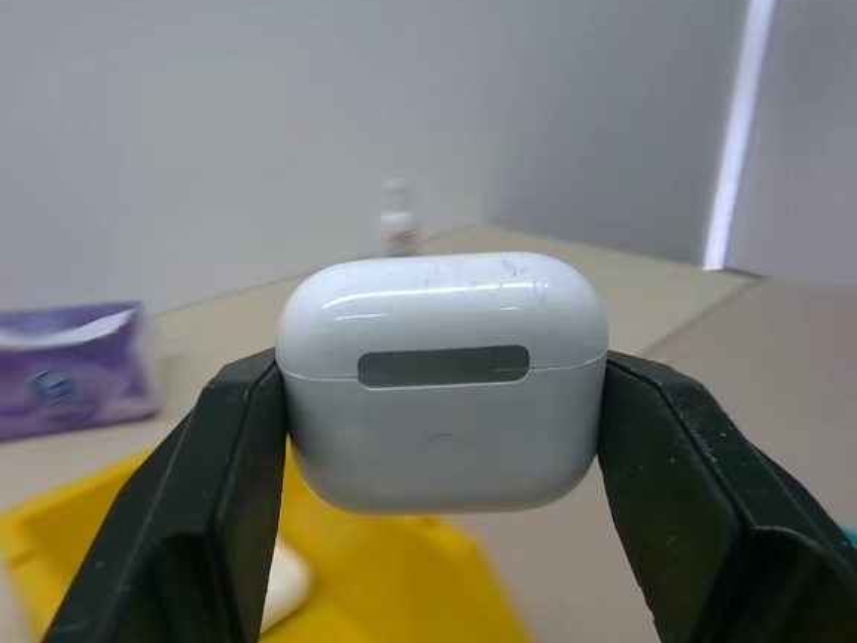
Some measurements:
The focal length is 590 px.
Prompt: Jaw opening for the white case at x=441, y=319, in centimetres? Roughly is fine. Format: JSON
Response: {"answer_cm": 5}

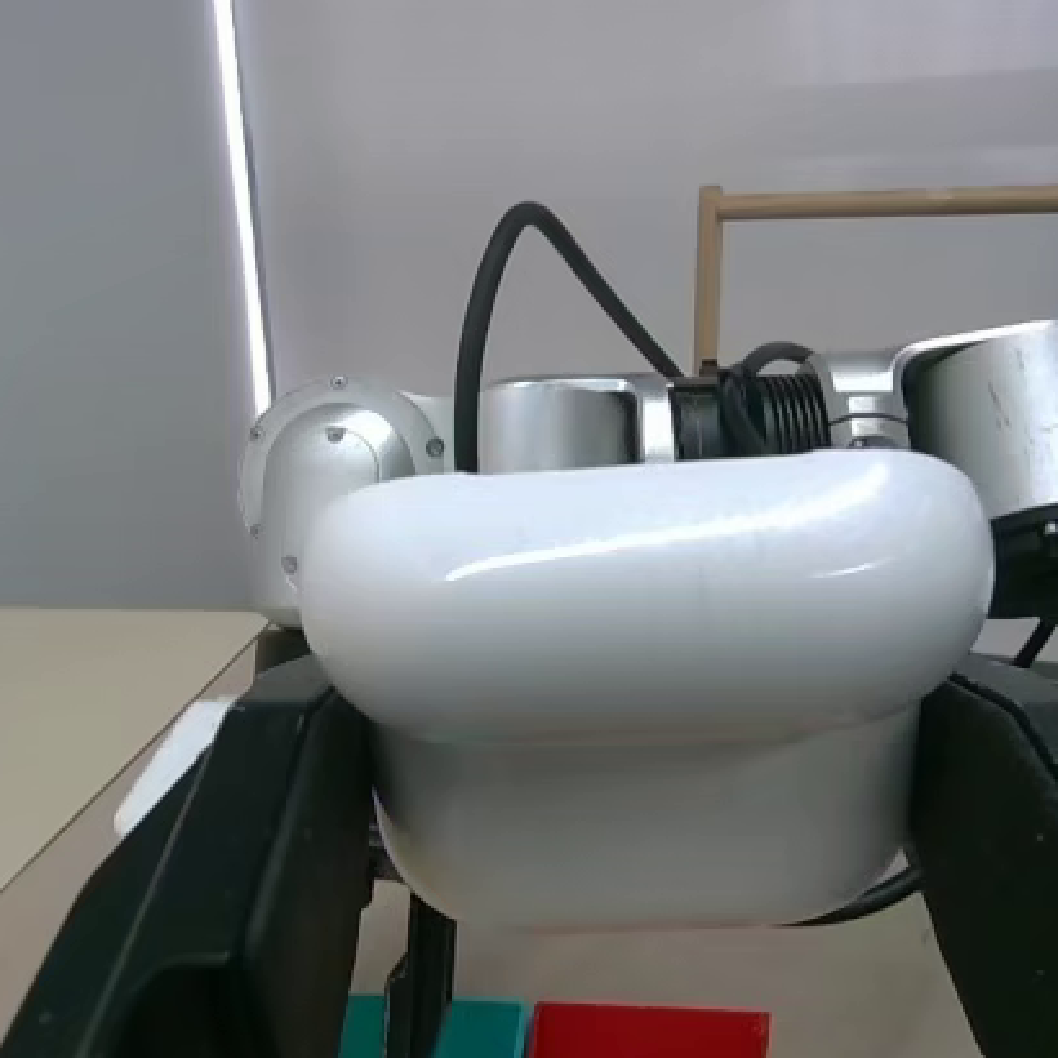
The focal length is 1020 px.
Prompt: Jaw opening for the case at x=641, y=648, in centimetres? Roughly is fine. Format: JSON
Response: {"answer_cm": 5}

